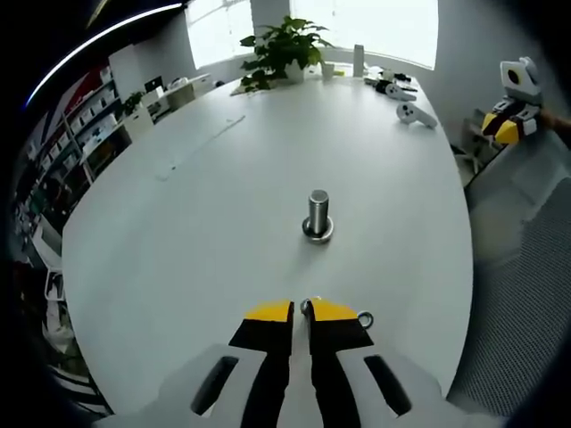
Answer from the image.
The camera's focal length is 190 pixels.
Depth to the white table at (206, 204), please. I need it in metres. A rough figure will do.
approx. 0.28 m

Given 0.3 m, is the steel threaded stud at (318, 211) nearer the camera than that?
yes

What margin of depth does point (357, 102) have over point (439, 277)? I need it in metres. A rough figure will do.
approx. 0.34 m

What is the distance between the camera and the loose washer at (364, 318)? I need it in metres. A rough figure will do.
approx. 0.16 m

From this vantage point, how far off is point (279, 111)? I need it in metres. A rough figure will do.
approx. 0.49 m

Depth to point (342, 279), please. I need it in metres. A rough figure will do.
approx. 0.19 m

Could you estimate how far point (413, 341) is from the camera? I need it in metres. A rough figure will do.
approx. 0.14 m

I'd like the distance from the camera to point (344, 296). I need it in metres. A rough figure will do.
approx. 0.18 m

